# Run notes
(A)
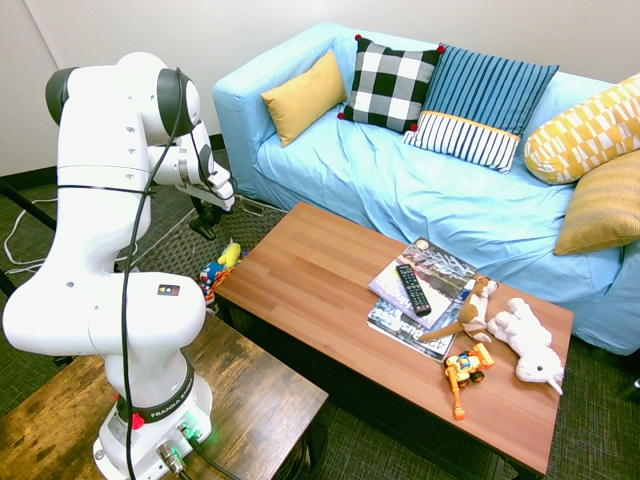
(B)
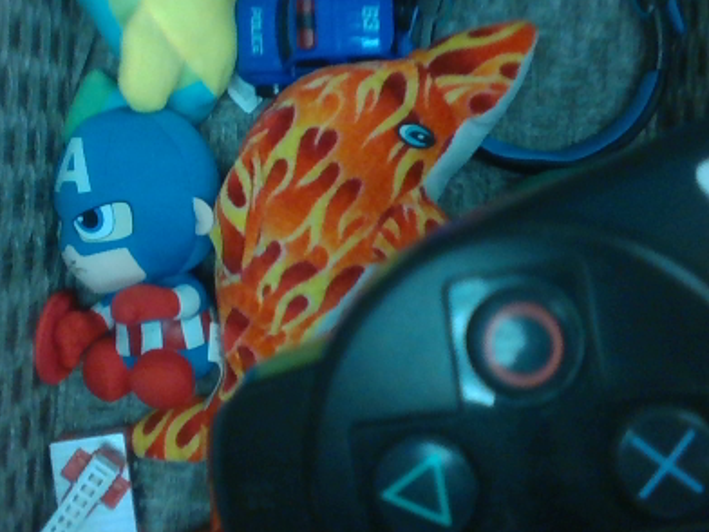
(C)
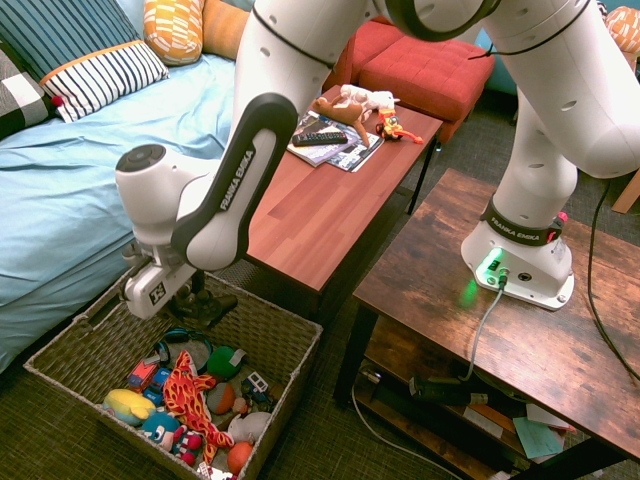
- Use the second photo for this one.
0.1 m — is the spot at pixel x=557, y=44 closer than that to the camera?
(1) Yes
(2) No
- (2)
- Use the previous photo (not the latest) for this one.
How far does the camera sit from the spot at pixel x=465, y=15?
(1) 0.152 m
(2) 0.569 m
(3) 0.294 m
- (3)
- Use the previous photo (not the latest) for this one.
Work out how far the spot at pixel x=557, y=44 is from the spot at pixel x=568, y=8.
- 0.010 m.
